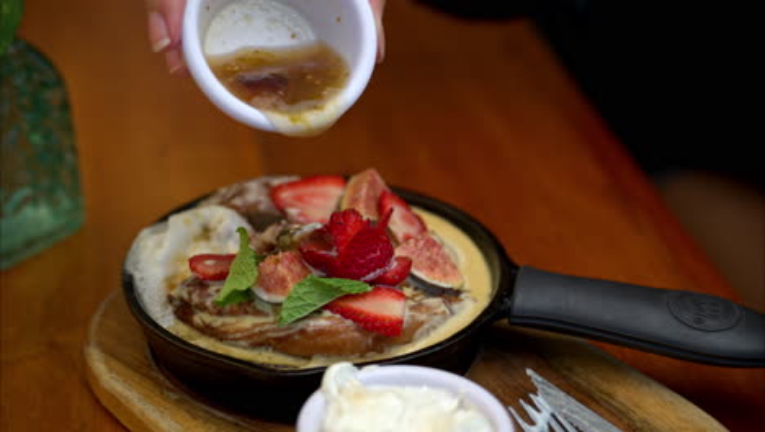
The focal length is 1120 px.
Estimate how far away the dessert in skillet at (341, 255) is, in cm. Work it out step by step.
Opposite edges: (124, 276), (487, 260)
True size ≈ 15.4 cm
Apparent size = √((487 − 124)² + (276 − 260)²) = 363 px
Distance = focal length × true size / apparent size = 1120 × 15.4 / 363 = 47.5 cm
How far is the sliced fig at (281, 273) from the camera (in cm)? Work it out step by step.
Opposite edges: (257, 295), (300, 253)
True size ≈ 2.5 cm
Apparent size = √((300 − 257)² + (295 − 253)²) = 60 px
Distance = focal length × true size / apparent size = 1120 × 2.5 / 60 = 46.7 cm
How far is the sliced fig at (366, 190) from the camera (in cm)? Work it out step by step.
Opposite edges: (374, 168), (359, 213)
True size ≈ 2.3 cm
Apparent size = √((374 − 359)² + (213 − 168)²) = 47 px
Distance = focal length × true size / apparent size = 1120 × 2.3 / 47 = 54.8 cm
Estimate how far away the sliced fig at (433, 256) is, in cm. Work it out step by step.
Opposite edges: (410, 236), (458, 288)
True size ≈ 3.1 cm
Apparent size = √((458 − 410)² + (288 − 236)²) = 71 px
Distance = focal length × true size / apparent size = 1120 × 3.1 / 71 = 48.9 cm
